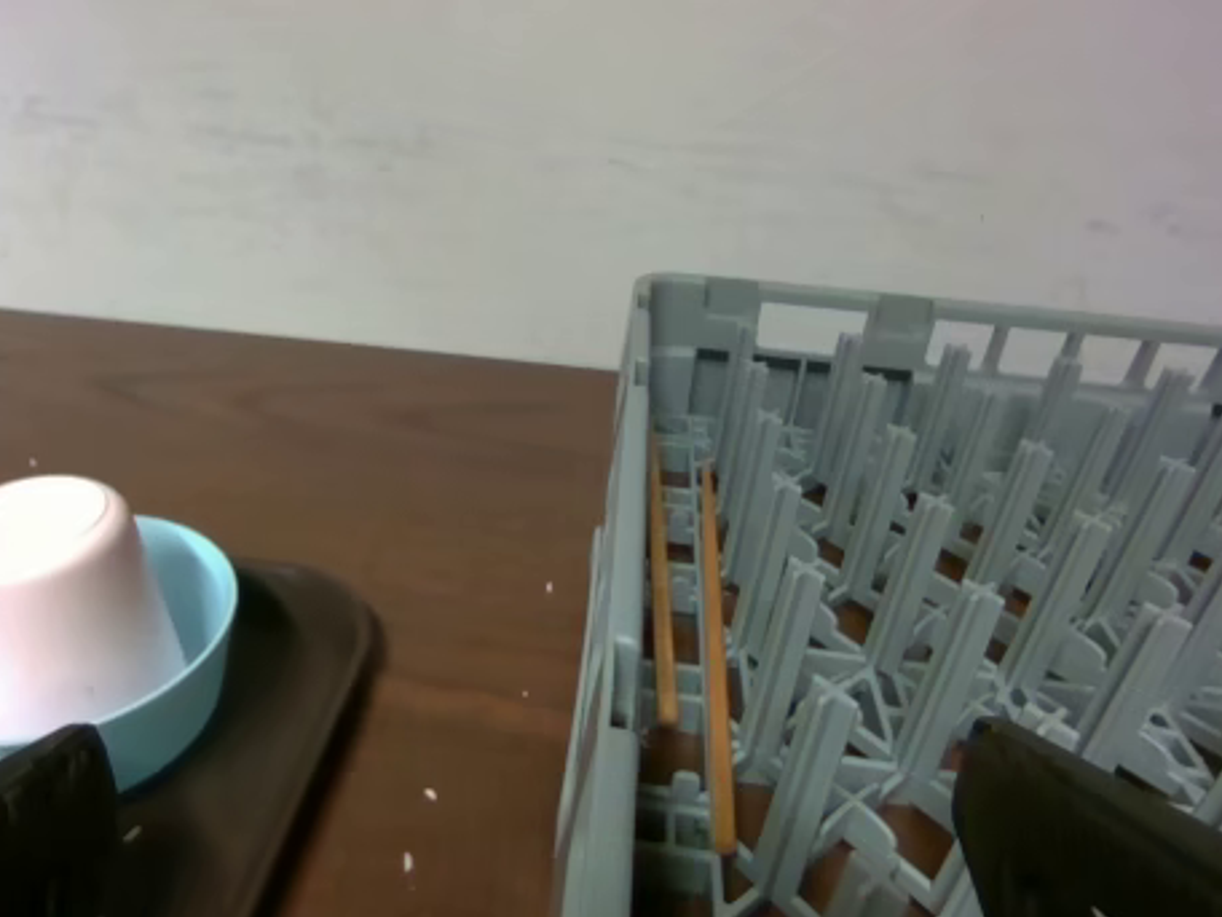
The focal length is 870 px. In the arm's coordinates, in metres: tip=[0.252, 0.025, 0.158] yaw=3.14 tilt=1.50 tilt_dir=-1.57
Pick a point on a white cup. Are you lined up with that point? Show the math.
White cup: at (54, 620)
Where the gripper would land if lowered vertically: below the picture
Gap right in the picture ≈ -0.132 m
Gap up in the picture ≈ 0.134 m
Picture right, in the arm's axes = (cos(yaw), sin(yaw)) = (cos(3.14), sin(3.14)) = (-1.000, 0.002)
Picture up, in the arm's axes = (-sin(yaw), cos(yaw)) = (-0.002, -1.000)
Move = gap right * picture right + gap up * picture up = -0.132 * (-1.000, 0.002) + 0.134 * (-0.002, -1.000) = (0.132, -0.134) m
Target = tip + move = (0.252, 0.025) + (0.132, -0.134) = (0.384, -0.109) m
Distance to move = sqrt(0.132^2 + (-0.134)^2) = 0.188 m
Lined up (within 0.02 m)? 0.188 >= 0.02, so no
